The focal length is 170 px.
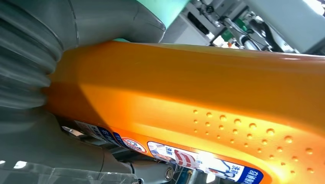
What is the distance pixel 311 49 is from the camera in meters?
1.04
